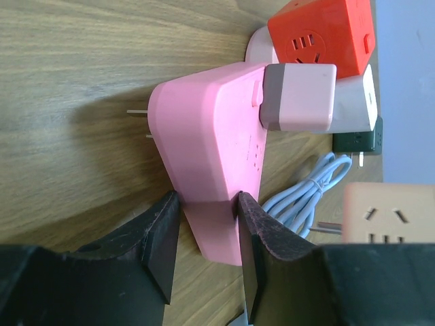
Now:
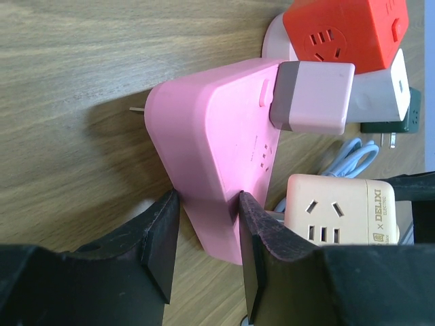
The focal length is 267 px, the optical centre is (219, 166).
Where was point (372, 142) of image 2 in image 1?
[345, 155]
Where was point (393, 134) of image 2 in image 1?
[361, 153]
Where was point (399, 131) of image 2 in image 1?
[366, 150]
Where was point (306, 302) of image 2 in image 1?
on the gripper
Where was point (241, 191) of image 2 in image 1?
on the gripper
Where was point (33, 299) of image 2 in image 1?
on the gripper
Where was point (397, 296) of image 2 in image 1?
on the gripper
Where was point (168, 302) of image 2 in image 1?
on the gripper
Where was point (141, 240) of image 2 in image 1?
on the gripper
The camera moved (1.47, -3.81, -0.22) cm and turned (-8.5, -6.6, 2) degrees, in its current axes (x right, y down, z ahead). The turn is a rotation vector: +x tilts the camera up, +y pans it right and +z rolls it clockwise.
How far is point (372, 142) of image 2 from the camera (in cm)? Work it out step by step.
In image 1: (345, 155)
Lens distortion: small
Without the rotation = (345, 155) rotated by (8.5, 6.6, -2) degrees = (387, 107)
Parallax in y = 107 − 142 = -35 px
Pixels from centre = 107 − 166 = -59 px
Depth = (focal length × move down − pixels from centre × move ahead) / parallax = (267 × (-3.81) − (-59) × (-0.22)) / (-35) = (-1017.27 − 12.98) / (-35) = -1030.25 / (-35) = 29.4 cm
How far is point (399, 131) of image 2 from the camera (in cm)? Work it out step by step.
In image 1: (366, 150)
Lens distortion: small
Without the rotation = (366, 150) rotated by (8.5, 6.6, -2) degrees = (412, 100)
Parallax in y = 100 − 131 = -31 px
Pixels from centre = 100 − 166 = -66 px
Depth = (focal length × move down − pixels from centre × move ahead) / parallax = (267 × (-3.81) − (-66) × (-0.22)) / (-31) = (-1017.27 − 14.52) / (-31) = -1031.79 / (-31) = 33.3 cm
